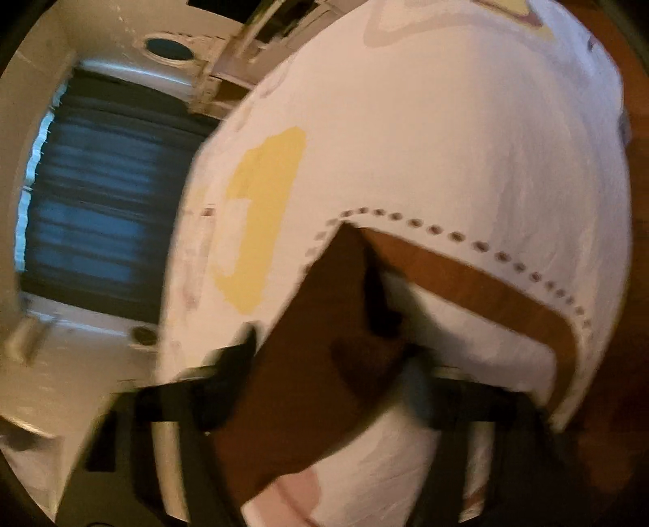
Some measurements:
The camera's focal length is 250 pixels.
1. Distance from camera to the point at (497,116): does it exceed 2.8 cm? Return JSON.
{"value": true}
2. Straight-line distance, the point at (497,116) to the point at (123,197) in centimetres? Return JSON.
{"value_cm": 321.3}
3. Looking at this photo, what's the depth of the point at (494,117) in centimetres? Return JSON.
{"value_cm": 6.7}
4. How far is the point at (493,162) from the point at (130,170) in centimetres? Return JSON.
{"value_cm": 320.7}
5. Check whether the distance from the camera to the point at (130,170) exceeds 400 cm. Return JSON.
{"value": false}
6. Distance between the point at (194,81) and the point at (438,260) please
(in centimetres) Return JSON.
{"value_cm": 256.3}
